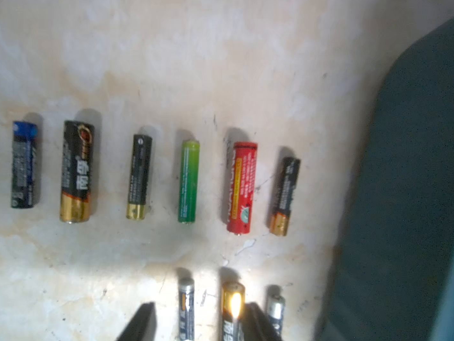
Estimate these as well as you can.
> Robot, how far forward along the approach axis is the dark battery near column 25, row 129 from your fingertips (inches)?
about 1.8 inches
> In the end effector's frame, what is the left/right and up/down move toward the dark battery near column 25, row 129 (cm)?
left by 9.0 centimeters and up by 6.5 centimeters
